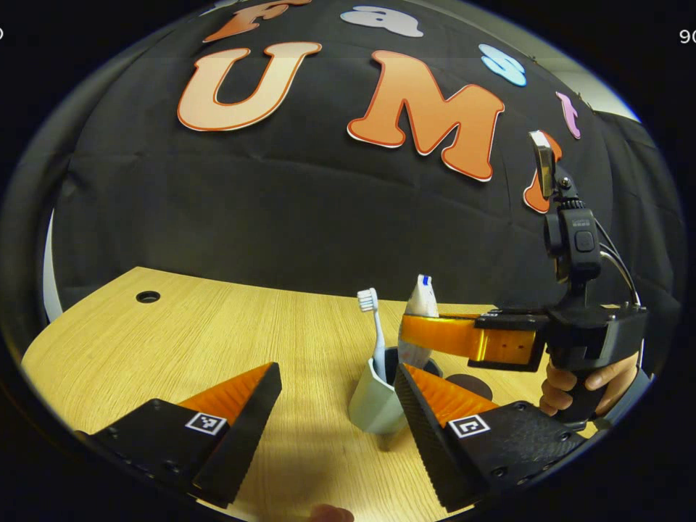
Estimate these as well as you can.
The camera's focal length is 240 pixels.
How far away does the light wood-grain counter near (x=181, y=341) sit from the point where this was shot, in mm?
~288 mm

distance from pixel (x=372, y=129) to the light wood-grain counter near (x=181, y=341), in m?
~0.594 m

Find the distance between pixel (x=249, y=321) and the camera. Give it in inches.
~15.8 in

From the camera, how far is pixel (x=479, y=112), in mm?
~416 mm

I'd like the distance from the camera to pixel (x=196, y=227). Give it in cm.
~45.5 cm

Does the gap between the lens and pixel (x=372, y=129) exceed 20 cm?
yes

